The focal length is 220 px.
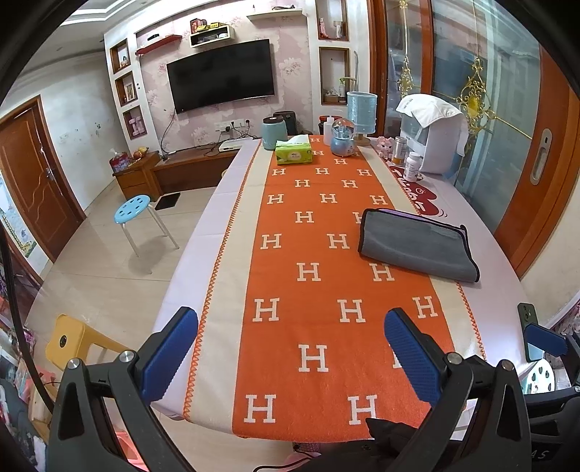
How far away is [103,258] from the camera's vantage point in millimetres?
1614

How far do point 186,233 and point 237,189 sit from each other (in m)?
1.28

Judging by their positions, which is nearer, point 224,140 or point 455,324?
point 455,324

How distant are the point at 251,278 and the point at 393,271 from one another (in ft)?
0.95

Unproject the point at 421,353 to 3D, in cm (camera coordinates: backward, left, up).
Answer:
(-7.2, -5.4, -4.4)

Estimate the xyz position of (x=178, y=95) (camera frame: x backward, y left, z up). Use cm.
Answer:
(-178.6, 118.7, 162.5)

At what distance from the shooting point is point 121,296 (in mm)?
1318

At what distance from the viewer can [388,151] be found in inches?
31.81

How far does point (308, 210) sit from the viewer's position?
58.8 centimetres

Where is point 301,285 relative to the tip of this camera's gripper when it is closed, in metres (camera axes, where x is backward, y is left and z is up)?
(-0.288, -0.025, -0.041)

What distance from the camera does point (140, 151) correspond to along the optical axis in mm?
1993

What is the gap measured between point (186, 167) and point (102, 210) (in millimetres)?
1582

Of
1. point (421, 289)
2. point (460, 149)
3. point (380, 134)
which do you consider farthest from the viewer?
point (380, 134)

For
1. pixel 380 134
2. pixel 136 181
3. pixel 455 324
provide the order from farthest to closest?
1. pixel 136 181
2. pixel 380 134
3. pixel 455 324

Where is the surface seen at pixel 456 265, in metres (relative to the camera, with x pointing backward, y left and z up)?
(-0.393, -0.374, -0.043)

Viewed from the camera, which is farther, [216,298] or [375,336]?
[216,298]

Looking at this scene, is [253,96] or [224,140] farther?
[224,140]

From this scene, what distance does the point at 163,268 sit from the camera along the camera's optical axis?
1.50 m

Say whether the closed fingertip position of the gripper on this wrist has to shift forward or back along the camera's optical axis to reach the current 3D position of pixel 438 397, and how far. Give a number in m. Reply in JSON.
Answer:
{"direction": "back", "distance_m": 0.079}

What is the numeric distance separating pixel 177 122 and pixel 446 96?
8.401 ft

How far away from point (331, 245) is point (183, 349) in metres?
0.43

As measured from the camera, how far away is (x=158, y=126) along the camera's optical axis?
6.751 ft

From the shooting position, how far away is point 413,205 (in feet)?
1.91

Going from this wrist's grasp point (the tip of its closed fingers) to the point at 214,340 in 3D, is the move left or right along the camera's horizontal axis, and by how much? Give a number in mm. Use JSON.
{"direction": "left", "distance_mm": 128}

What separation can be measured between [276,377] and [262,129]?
0.92 m

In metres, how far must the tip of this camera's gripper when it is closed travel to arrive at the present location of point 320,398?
0.24

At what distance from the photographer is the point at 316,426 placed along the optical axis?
0.781 ft
